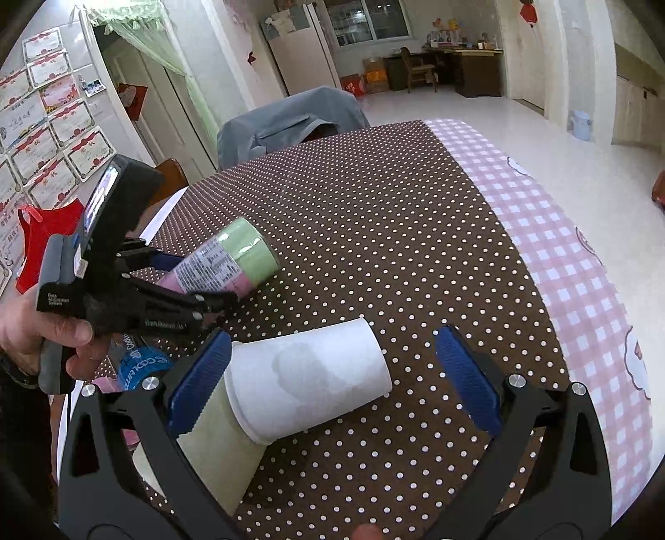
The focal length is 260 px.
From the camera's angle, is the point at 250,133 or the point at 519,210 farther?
the point at 250,133

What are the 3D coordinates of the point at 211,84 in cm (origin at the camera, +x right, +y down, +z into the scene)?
(-105.4, -150.1, 165.5)

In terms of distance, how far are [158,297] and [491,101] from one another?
3.786m

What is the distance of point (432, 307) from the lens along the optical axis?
0.191m

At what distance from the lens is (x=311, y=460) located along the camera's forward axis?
0.134 meters

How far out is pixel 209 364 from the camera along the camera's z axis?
88mm

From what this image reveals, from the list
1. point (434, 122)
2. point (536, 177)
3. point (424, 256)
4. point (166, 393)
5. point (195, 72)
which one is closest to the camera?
point (166, 393)

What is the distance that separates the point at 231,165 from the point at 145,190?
0.749 m

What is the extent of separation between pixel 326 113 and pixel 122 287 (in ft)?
2.414

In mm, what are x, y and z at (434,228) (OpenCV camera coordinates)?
(103, -31, 248)

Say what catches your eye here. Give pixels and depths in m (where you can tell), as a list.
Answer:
- cup [308, 378]: 0.128 m
- pink checked cloth [561, 258]
- strip [220, 453]: 0.104 m
- jar [225, 262]: 0.205 m

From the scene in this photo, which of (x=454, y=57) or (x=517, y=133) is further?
(x=454, y=57)

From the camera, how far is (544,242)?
191mm

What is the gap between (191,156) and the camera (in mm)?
1985

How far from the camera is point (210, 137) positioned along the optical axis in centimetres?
192.6

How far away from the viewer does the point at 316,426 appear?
0.152 m

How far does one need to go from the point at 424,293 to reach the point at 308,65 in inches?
147.49

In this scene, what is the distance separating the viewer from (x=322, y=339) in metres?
0.143
